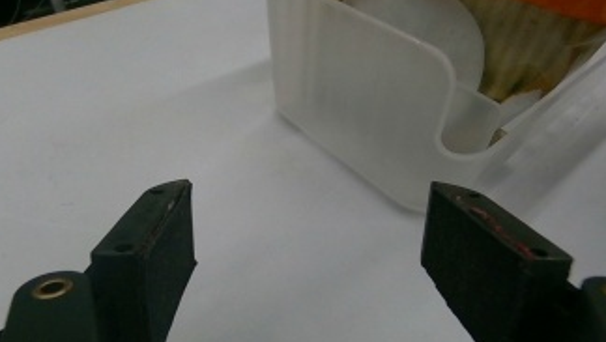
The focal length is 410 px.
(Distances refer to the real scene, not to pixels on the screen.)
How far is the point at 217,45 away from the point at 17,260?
8.54 inches

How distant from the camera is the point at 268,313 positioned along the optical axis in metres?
0.175

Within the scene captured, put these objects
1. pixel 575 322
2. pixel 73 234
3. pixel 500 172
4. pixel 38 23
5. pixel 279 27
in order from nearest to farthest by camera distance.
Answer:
pixel 575 322
pixel 73 234
pixel 279 27
pixel 500 172
pixel 38 23

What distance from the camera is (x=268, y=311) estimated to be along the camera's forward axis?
0.576ft

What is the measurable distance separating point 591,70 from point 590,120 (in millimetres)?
63

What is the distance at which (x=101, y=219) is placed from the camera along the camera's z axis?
0.658 feet

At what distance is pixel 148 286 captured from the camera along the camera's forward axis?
0.226 feet

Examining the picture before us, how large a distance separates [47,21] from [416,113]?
0.331m

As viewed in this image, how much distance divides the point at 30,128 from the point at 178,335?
0.173 meters

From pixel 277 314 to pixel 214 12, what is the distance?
0.966 ft

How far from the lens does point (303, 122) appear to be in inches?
9.87

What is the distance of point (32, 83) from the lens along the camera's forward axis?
0.902 ft

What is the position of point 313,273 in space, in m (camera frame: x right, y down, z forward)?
(0.005, 0.049, 0.191)

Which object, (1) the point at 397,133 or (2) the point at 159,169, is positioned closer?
(1) the point at 397,133

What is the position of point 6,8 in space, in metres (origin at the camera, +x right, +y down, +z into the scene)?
(-1.134, -0.624, 1.478)

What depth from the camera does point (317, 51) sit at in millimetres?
206

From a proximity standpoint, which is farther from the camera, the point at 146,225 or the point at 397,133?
the point at 397,133

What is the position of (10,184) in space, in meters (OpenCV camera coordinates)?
(-0.162, 0.007, 0.211)

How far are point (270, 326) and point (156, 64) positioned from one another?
220mm

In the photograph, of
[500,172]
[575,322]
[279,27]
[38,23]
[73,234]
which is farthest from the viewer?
[38,23]

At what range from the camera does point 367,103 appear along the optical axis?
0.653 ft

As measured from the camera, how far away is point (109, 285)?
6.7cm
